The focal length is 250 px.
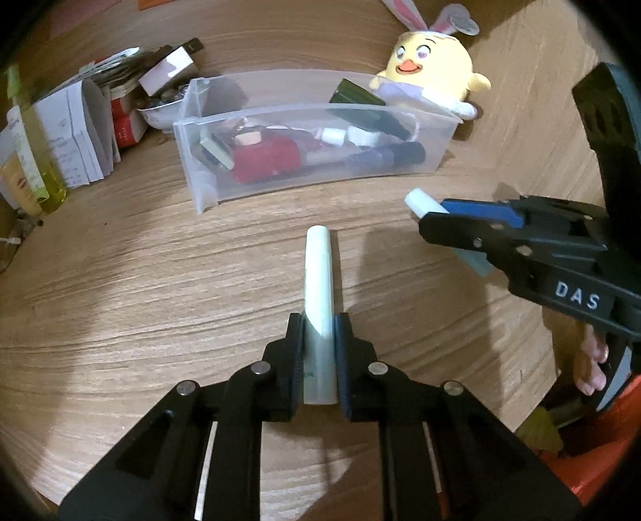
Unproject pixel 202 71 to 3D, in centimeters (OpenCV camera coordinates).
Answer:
(-18.1, -29.1, 26.5)

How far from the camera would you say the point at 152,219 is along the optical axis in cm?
16.9

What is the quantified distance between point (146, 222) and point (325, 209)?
0.15 m

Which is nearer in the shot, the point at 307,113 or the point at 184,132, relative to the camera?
the point at 184,132

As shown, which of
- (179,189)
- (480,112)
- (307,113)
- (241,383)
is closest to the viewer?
(241,383)

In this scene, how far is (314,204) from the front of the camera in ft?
0.64

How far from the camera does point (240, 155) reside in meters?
0.15

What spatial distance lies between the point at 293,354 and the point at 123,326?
0.12 m

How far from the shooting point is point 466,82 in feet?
0.79

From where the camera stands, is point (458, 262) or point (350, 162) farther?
point (350, 162)

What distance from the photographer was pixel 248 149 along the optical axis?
15.4cm

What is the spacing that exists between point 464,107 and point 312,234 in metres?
0.30

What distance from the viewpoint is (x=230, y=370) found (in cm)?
11.2

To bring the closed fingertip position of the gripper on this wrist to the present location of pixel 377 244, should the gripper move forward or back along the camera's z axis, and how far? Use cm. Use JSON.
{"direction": "forward", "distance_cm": 4.5}

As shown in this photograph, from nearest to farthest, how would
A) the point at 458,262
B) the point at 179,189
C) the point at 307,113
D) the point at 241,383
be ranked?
1. the point at 241,383
2. the point at 307,113
3. the point at 458,262
4. the point at 179,189

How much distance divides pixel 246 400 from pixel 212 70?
1.379 feet

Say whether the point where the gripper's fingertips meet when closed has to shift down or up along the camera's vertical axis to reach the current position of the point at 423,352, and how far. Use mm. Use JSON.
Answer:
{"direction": "down", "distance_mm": 20}

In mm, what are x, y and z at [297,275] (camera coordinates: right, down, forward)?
(-14, 10, 153)

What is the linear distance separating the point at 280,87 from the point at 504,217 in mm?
279

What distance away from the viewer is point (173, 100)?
0.711ft

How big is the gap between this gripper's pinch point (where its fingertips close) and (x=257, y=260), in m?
0.06

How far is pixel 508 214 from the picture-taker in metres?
0.12

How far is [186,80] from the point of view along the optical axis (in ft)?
0.79

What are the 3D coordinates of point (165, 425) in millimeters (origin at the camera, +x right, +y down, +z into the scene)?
(-48, 51, 51)

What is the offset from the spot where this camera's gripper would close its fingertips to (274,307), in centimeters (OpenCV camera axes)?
(-2.6, -0.7, 0.7)

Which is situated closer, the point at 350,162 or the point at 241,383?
the point at 241,383

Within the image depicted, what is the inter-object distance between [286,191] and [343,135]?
66 mm
